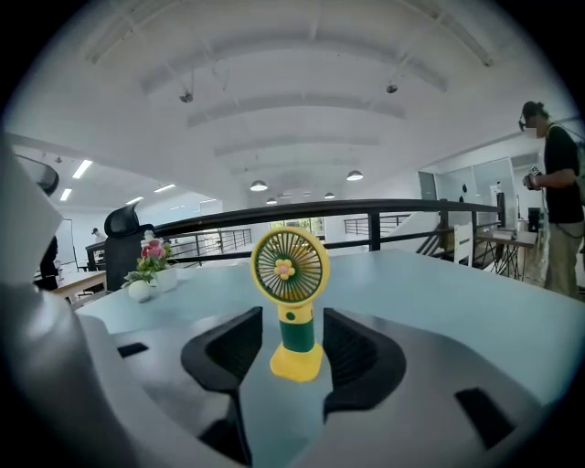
Input: Could you work out the distance between the point at (325, 161) and the point at (171, 165)? [metres] Format: JSON
Output: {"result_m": 5.06}
Input: I'd like to know the distance between the point at (232, 200) and the point at (268, 198). [metres] Format: JSON
Output: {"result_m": 1.76}
Input: How far back from the lens is the point at (268, 198)? [metres] Format: JSON
Output: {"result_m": 6.60}
Input: How far is the point at (337, 238) from the point at (397, 165)? [metres] Format: JSON
Output: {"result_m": 4.30}
